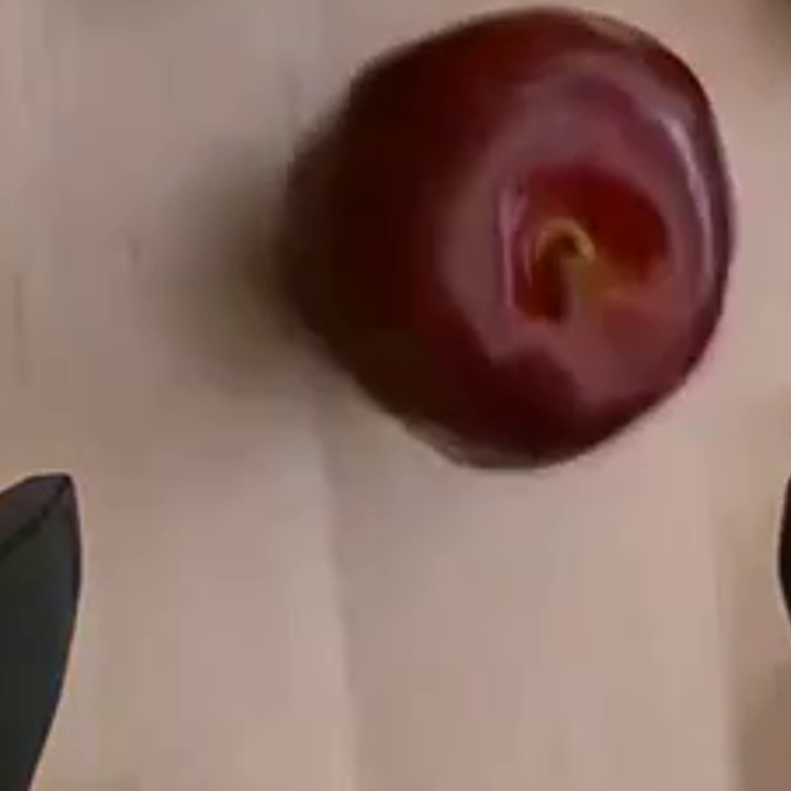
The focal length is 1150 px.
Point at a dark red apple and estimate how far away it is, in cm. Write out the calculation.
Position in the image: (516, 236)
Edges: (514, 12), (514, 467)
Apparent size = 467 - 12 = 455 px
Real size: about 7.2 cm
Distance from the camera = focal length * real size / apparent size = 1150 * 7.2 / 455 = 18.2 cm
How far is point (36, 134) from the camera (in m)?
0.22
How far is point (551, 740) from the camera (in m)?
0.26
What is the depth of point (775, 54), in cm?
26.7
